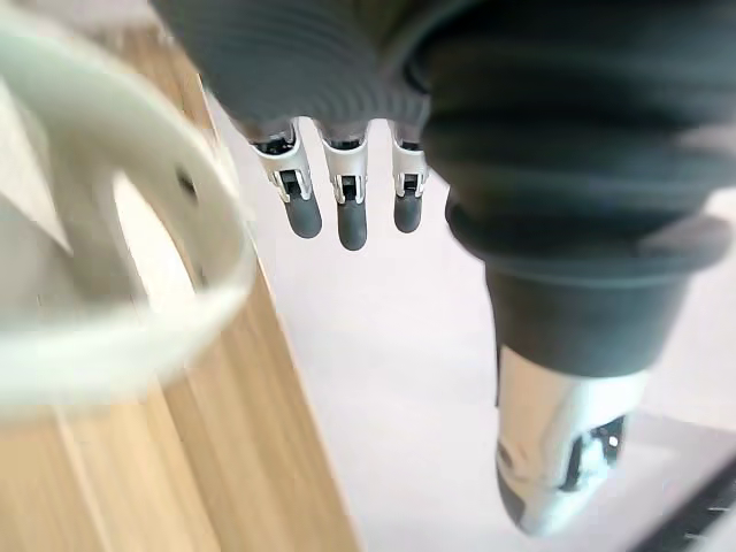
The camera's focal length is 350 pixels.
The distance from the camera to point (79, 400) comes out to 12.5 centimeters.
Measured from the camera, the closer of point (82, 234) and point (273, 98) is point (273, 98).
Looking through the camera, point (596, 166) is about 3.8 centimeters away.
The 3D distance between point (360, 147) and point (79, 400) comes to 13.8 centimeters.
Along the camera's viewing axis, point (360, 147) is 12.9 centimeters out.
Point (27, 55) lies at roughly 13.6 centimeters from the camera.
